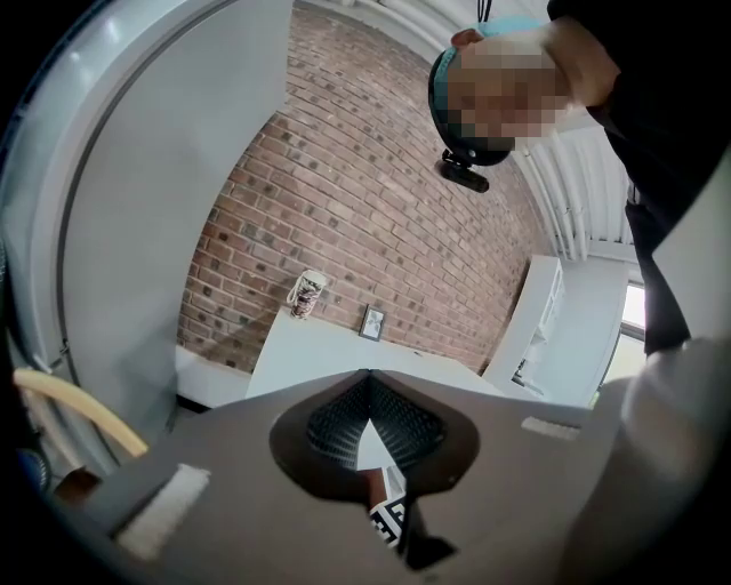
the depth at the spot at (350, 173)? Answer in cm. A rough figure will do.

~63 cm

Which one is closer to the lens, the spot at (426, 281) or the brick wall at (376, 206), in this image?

the brick wall at (376, 206)

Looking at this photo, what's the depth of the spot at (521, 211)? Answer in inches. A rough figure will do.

~44 in

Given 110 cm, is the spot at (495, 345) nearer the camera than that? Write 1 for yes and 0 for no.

0

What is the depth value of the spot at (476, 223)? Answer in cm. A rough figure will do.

~93 cm

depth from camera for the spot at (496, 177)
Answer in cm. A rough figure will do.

~93 cm

